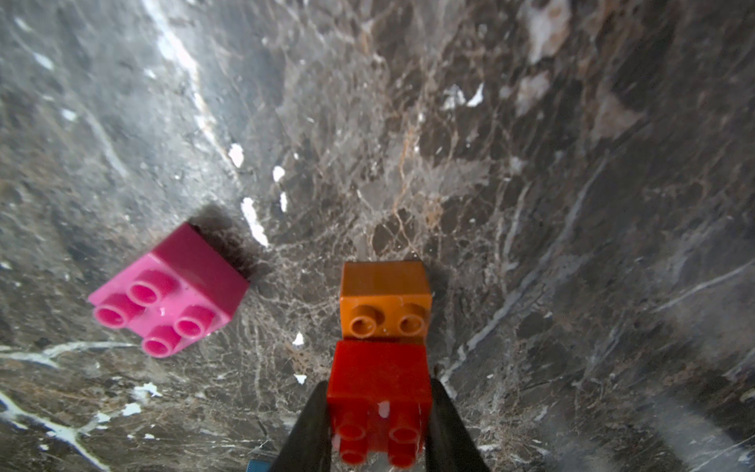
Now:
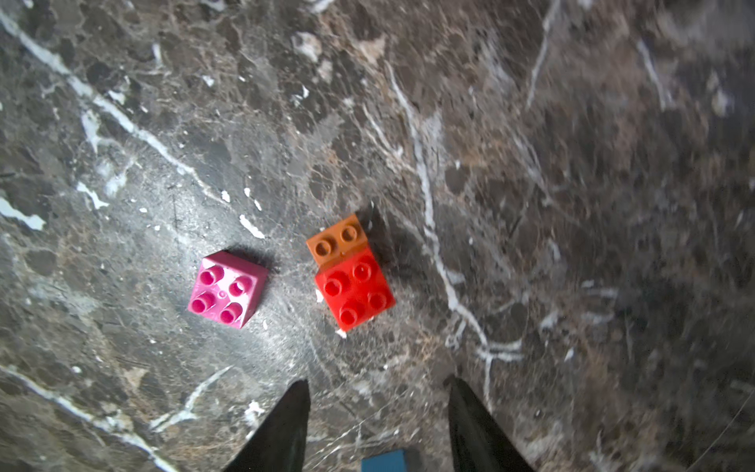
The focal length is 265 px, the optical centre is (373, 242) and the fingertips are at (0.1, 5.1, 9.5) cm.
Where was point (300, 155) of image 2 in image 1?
[394, 182]
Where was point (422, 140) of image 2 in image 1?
[543, 271]
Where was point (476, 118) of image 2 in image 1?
[609, 288]
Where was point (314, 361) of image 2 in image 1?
[251, 385]
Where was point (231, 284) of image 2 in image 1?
[184, 308]
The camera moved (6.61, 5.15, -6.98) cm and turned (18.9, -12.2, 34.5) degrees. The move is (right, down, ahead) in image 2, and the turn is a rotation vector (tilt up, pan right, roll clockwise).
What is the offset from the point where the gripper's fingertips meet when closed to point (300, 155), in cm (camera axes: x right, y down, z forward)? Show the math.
Match in image 1: (394, 182)
Lens distortion: small
Corrected for the turn = (394, 182) rotated by (-18.9, 12.2, -34.5) degrees = (436, 247)
Shift in x = 436 − 300 = 136 px
Pixels from centre = 436 − 373 = 63 px
Depth = (focal length × move right − pixels from centre × move ahead) / shift = (265 × 6.61 − 63 × (-6.98)) / 136 = (1751.65 − (-439.74)) / 136 = 2191.39 / 136 = 16.1 cm
Right of the camera ≈ -4.5 cm
Down from the camera ≈ -4.9 cm
From the fingertips = (right, down, depth) − fingertips = (-4.5, -4.9, 16.1) − (0.1, 5.1, 9.5) = (-4.6, -10.0, 6.6) cm
Would the fingertips close on that exact spot? no
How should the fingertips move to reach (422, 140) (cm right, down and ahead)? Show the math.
Match in image 1: (543, 271)
Lens distortion: small
Corrected for the turn = (543, 271) rotated by (-18.9, 12.2, -34.5) degrees = (651, 226)
Shift in x = 651 − 422 = 229 px
Pixels from centre = 651 − 373 = 278 px
Depth = (focal length × move right − pixels from centre × move ahead) / shift = (265 × 6.61 − 278 × (-6.98)) / 229 = (1751.65 − (-1940.44)) / 229 = 3692.09 / 229 = 16.1 cm
Right of the camera ≈ 3.0 cm
Down from the camera ≈ -5.8 cm
From the fingertips = (right, down, depth) − fingertips = (3.0, -5.8, 16.1) − (0.1, 5.1, 9.5) = (2.9, -10.9, 6.6) cm
Would the fingertips close on that exact spot? no
